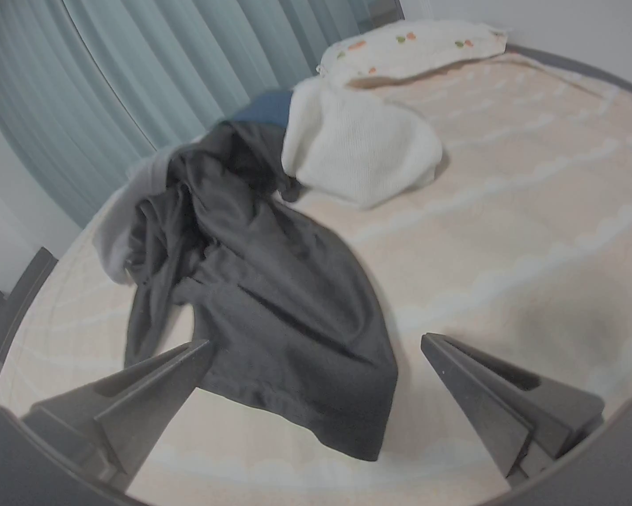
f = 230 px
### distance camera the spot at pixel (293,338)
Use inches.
5.2 in.

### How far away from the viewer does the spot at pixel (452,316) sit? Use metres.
0.116 m.

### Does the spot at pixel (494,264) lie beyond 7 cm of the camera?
Yes.

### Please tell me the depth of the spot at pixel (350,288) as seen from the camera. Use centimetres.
14.1 cm.

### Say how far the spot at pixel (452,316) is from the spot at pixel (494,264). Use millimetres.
44 mm.

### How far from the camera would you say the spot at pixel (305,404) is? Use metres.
0.107 m.

